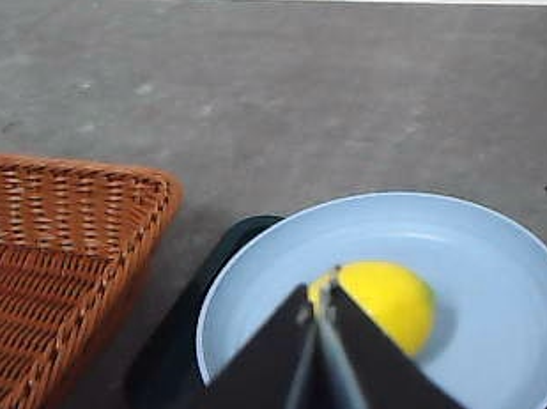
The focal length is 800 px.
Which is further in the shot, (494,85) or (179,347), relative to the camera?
(494,85)

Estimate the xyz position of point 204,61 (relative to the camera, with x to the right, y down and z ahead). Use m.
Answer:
(-0.066, -0.137, 0.759)

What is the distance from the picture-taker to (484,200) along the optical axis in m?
0.53

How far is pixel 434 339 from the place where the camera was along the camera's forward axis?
0.43 meters

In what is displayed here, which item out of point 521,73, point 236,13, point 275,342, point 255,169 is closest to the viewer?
point 275,342

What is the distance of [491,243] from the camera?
1.503 ft

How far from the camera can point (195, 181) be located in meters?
0.60

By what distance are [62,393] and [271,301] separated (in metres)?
0.12

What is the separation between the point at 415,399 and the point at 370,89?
1.933ft

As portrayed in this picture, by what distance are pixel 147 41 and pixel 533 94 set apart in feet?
1.29

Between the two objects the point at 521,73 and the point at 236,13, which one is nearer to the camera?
the point at 521,73

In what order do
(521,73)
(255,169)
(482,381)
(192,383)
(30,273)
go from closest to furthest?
(482,381) < (192,383) < (30,273) < (255,169) < (521,73)

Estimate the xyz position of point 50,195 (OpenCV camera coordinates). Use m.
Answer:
(-0.145, -0.006, 0.532)

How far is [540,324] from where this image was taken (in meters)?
0.41

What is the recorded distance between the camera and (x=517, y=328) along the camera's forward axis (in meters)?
0.42

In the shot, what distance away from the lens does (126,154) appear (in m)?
0.65

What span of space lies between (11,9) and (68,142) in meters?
0.35

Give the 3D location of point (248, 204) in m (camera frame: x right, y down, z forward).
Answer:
(-0.017, 0.000, 0.567)

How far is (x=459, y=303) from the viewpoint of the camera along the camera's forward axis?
0.44m

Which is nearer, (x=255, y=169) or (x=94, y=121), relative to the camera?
(x=255, y=169)

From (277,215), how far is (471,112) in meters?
0.18

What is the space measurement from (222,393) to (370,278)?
0.31 m

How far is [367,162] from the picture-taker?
58.3 cm
